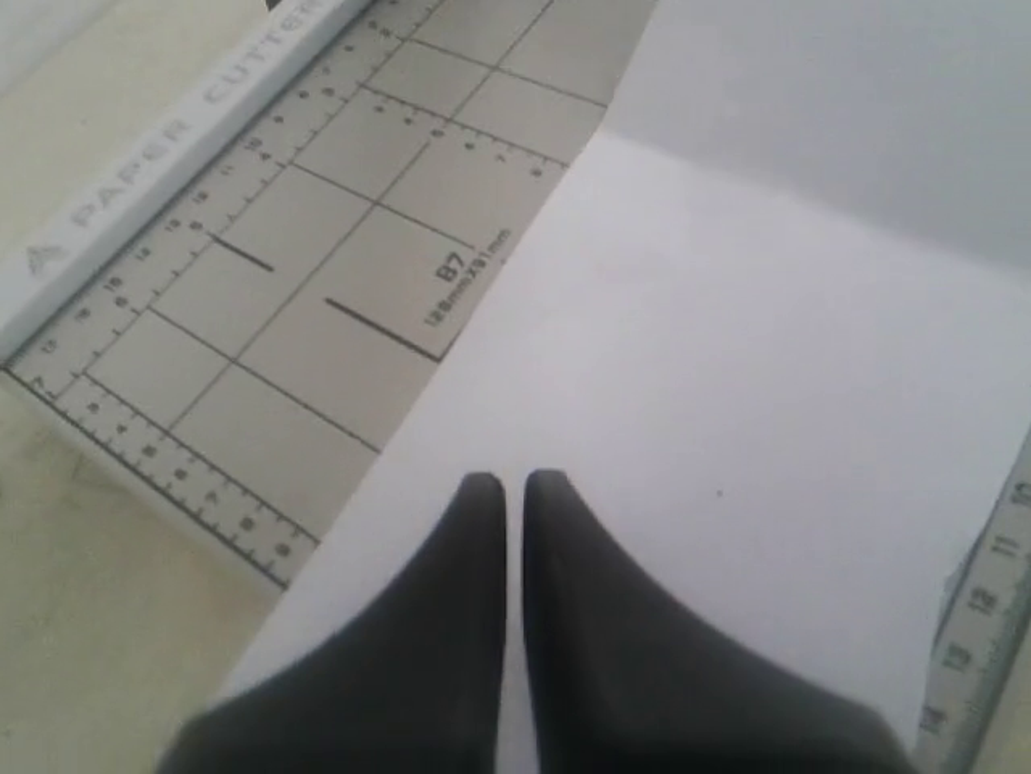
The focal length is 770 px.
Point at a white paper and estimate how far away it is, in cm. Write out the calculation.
Position in the image: (775, 382)
Edge pixels: (460, 341), (930, 643)
Size in pixels = sqrt((930 - 460)**2 + (643 - 341)**2) = 559 px
Actual size ~ 9.8 cm
Distance = focal length * actual size / size in pixels = 770 * 9.8 / 559 = 13.5 cm
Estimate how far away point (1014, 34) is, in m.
0.171
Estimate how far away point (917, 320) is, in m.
0.148
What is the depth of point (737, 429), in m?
0.143
